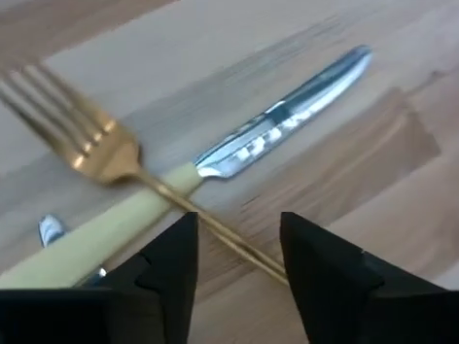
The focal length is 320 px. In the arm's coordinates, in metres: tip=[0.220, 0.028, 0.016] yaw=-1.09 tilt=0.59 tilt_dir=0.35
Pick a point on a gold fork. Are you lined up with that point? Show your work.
Gold fork: pixel (84, 134)
Spot straight below the gripper: (228, 230)
Error right in the picture ≈ -0.065 m
Error up in the picture ≈ 0.043 m
Picture right, in the arm's axes = (cos(yaw), sin(yaw)) = (cos(-1.09), sin(-1.09)) = (0.462, -0.887)
Picture up, in the arm's axes = (-sin(yaw), cos(yaw)) = (0.887, 0.462)
Move = error right × picture right + error up × picture up = -0.065 × (0.462, -0.887) + 0.043 × (0.887, 0.462) = (0.008, 0.078) m
New position = tip + move = (0.220, 0.028) + (0.008, 0.078) = (0.228, 0.106) m
Length of the move = √(0.008² + 0.078²) = 0.078 m
Lined up (within 0.02 m)? 0.078 ≥ 0.02, so no
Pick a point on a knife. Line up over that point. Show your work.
Knife: pixel (55, 269)
Spot straight below the gripper: (228, 230)
Error right in the picture ≈ -0.069 m
Error up in the picture ≈ -0.015 m
Picture right, in the arm's axes = (cos(yaw), sin(yaw)) = (cos(-1.09), sin(-1.09)) = (0.462, -0.887)
Picture up, in the arm's axes = (-sin(yaw), cos(yaw)) = (0.887, 0.462)
Move = error right × picture right + error up × picture up = -0.069 × (0.462, -0.887) + (-0.015) × (0.887, 0.462) = (-0.045, 0.054) m
New position = tip + move = (0.220, 0.028) + (-0.045, 0.054) = (0.175, 0.082) m
Length of the move = √((-0.045)² + 0.054²) = 0.070 m
Lined up before moving (within 0.02 m)? 0.070 ≥ 0.02, so no
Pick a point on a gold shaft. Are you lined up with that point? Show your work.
Gold shaft: pixel (252, 255)
Spot straight below the gripper: (228, 230)
Error right in the picture ≈ 0.011 m
Error up in the picture ≈ -0.010 m
Picture right, in the arm's axes = (cos(yaw), sin(yaw)) = (cos(-1.09), sin(-1.09)) = (0.462, -0.887)
Picture up, in the arm's axes = (-sin(yaw), cos(yaw)) = (0.887, 0.462)
Move = error right × picture right + error up × picture up = 0.011 × (0.462, -0.887) + (-0.010) × (0.887, 0.462) = (-0.004, -0.014) m
New position = tip + move = (0.220, 0.028) + (-0.004, -0.014) = (0.216, 0.014) m
Length of the move = √((-0.004)² + (-0.014)²) = 0.015 m
Lined up (within 0.02 m)? 0.015 < 0.02, so yes
